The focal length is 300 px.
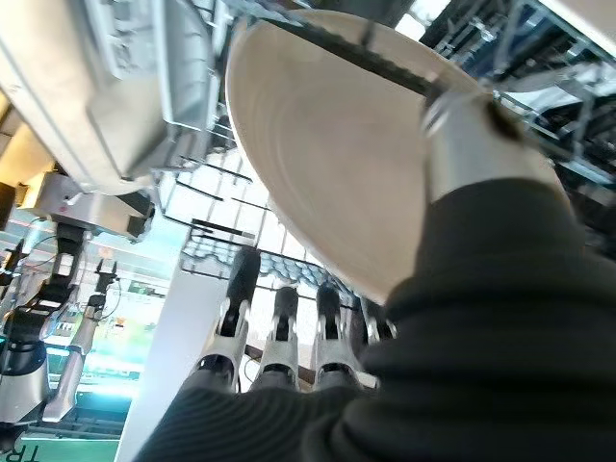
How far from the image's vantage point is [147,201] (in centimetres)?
167.8

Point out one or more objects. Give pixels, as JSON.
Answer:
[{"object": "cream plate", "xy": [338, 165]}]

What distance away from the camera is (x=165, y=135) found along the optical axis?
15.46 inches
